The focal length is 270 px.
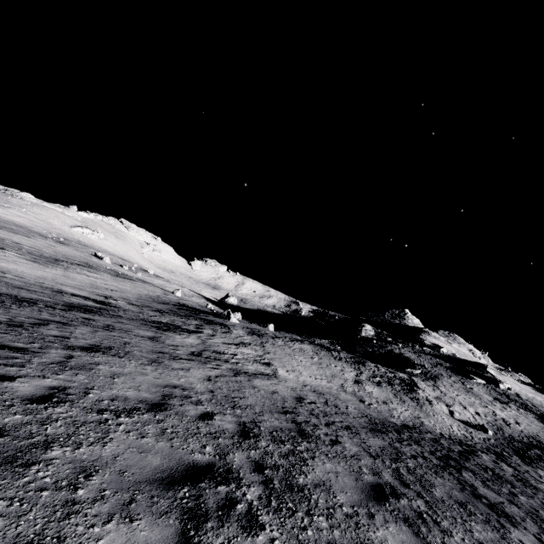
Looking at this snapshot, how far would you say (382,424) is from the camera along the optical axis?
1289 cm

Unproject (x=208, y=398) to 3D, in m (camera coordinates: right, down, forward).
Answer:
(-1.89, 3.76, 8.10)

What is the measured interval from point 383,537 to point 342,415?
8063 mm

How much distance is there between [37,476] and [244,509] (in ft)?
8.65

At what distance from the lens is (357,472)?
6457 mm

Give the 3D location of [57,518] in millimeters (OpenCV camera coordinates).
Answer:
(-2188, 2509, 2773)

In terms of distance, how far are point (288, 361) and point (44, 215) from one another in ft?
300

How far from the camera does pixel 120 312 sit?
673 inches

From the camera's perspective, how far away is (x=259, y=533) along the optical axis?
11.5ft

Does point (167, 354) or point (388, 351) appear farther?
point (388, 351)

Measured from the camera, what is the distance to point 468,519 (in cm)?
590

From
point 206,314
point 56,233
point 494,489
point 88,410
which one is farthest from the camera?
point 56,233

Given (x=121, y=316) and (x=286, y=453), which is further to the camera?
(x=121, y=316)

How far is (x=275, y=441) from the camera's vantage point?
21.8 feet

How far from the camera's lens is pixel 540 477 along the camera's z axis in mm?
13227

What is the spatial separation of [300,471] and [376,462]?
10.7 feet

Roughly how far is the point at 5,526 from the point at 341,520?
435 centimetres

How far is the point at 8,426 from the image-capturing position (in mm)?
3891

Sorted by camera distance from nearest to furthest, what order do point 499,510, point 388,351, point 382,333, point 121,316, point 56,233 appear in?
point 499,510, point 121,316, point 388,351, point 382,333, point 56,233

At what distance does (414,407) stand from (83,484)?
2205 centimetres

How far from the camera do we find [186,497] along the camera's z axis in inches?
146

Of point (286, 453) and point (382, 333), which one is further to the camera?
point (382, 333)

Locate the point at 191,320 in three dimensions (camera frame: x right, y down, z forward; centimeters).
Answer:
(-688, 418, 2328)
